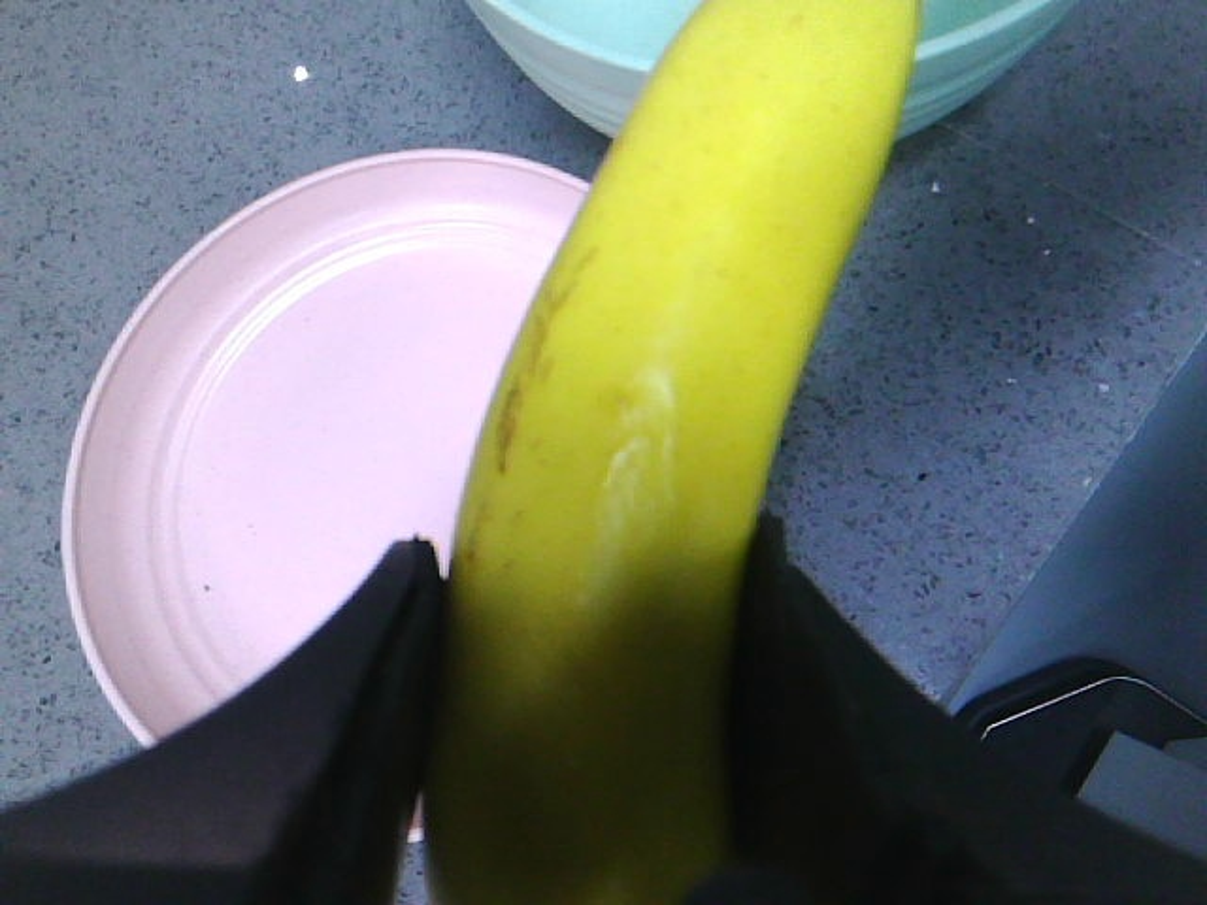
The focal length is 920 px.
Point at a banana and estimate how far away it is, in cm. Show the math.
Position in the image: (613, 498)
Edges: (491, 408), (766, 472)
Size in pixels = sqrt((766 - 491)^2 + (472 - 408)^2) = 282 px
Physical size: about 3.5 cm
Depth = focal length * physical size / size in pixels = 920 * 3.5 / 282 = 11.4 cm
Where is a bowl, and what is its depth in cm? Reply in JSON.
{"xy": [589, 51], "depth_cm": 20.9}
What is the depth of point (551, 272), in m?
0.120
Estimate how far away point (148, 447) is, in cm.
28.7
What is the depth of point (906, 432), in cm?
27.1
